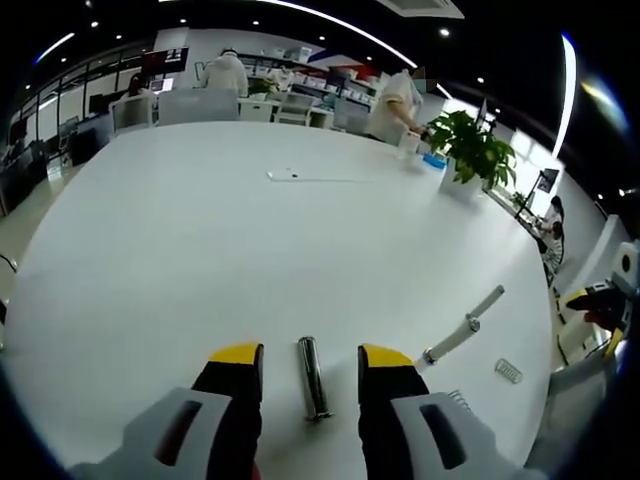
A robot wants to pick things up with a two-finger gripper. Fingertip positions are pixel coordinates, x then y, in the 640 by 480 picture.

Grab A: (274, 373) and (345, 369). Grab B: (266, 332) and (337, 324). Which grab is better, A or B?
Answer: A

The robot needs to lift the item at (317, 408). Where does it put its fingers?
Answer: [[290, 381], [335, 374]]

